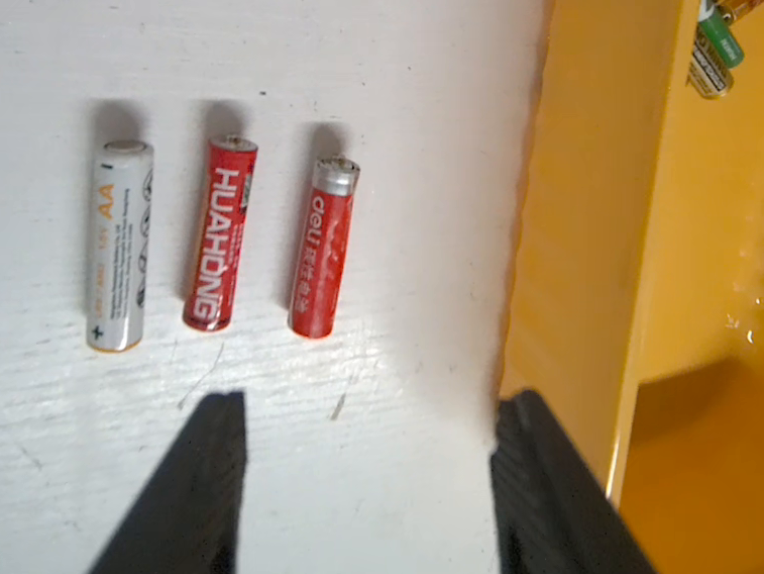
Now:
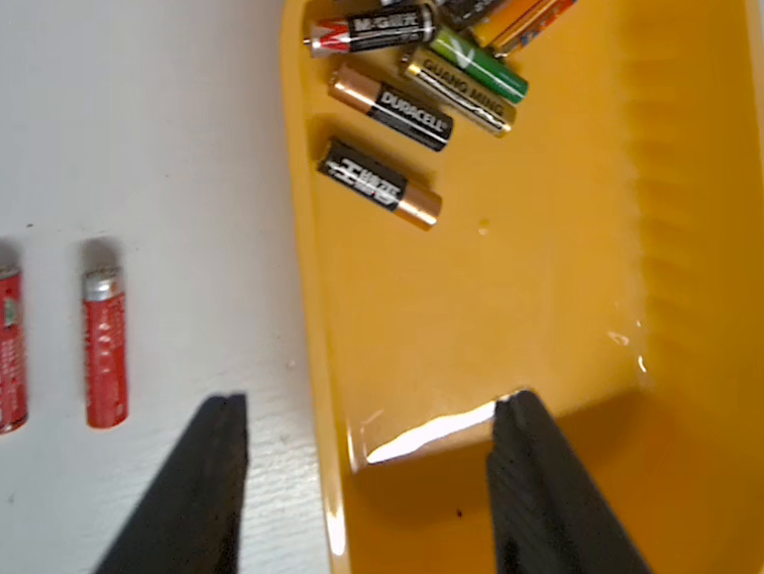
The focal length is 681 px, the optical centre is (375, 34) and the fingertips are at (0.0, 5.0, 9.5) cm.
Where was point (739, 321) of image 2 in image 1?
out of view
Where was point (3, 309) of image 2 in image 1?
[242, 187]
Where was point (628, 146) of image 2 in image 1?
out of view
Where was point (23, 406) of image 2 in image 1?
[231, 303]
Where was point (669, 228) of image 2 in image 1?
out of view
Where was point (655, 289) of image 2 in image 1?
out of view
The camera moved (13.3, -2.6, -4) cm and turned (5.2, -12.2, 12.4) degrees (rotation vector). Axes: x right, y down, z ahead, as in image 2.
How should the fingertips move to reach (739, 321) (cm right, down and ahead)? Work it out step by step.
In image 1: out of view, so can't triangulate
Estimated depth ≈ 23.7 cm
Right of the camera ≈ 12.7 cm
Down from the camera ≈ 9.4 cm
From the fingertips = (right, down, depth) - fingertips = (12.7, 9.4, 23.7) - (0.0, 5.0, 9.5) = (12.7, 4.4, 14.2) cm
Would the fingertips close on that exact spot? no
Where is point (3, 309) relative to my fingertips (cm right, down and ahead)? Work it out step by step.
In image 1: (242, 187)
Lens distortion: small
With the camera's turn undone = (242, 187) rotated by (-5.2, 12.2, -12.4) degrees = (429, 261)
Disparity in x = 429 - 3 = 426 px
Pixels from centre = 429 - 375 = 54 px
Depth = (focal length * move right - pixels from centre * move ahead) / disparity = (681 * 13.3 - 54 * (-4)) / 426 = (9057.3 - (-216)) / 426 = 9273.3 / 426 = 21.8 cm
Right of the camera ≈ -11.9 cm
Down from the camera ≈ 8.3 cm
From the fingertips = (right, down, depth) - fingertips = (-11.9, 8.3, 21.8) - (0.0, 5.0, 9.5) = (-11.9, 3.3, 12.3) cm
Would the fingertips close on that exact spot? no
